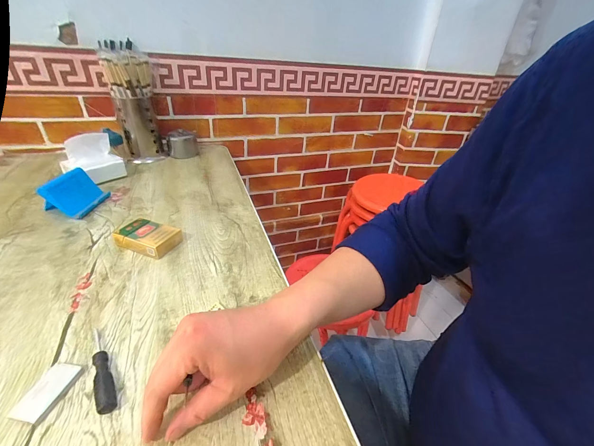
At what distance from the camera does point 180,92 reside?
792 millimetres

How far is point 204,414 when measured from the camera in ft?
0.760

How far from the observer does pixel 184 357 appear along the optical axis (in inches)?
8.57

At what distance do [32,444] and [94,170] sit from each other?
1.784ft

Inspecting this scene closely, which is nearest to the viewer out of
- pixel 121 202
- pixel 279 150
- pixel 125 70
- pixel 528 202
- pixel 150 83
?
pixel 528 202

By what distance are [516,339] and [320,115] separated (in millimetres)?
935

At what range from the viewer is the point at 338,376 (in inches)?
15.57

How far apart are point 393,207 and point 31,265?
1.701 ft

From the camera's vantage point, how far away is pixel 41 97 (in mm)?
694

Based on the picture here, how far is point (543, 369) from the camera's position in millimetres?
188

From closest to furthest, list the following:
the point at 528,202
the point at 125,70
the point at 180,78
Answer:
the point at 528,202, the point at 125,70, the point at 180,78

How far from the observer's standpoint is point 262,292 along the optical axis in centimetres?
38.1

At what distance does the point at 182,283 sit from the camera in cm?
38.7

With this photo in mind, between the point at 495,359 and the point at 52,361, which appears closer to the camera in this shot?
the point at 495,359

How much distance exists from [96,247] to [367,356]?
0.451 metres

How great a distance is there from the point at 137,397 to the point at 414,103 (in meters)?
1.186

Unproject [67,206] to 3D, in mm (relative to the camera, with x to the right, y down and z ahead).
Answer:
(-406, -29, 494)

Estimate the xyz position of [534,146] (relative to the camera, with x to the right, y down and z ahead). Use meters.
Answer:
(0.165, -0.053, 0.194)

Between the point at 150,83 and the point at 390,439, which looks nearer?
the point at 390,439

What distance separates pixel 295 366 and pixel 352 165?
101.8 cm

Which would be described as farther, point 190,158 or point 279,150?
point 279,150

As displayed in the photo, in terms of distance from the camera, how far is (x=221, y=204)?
1.891 ft

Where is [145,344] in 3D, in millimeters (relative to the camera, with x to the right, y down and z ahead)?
(-168, 134, 308)
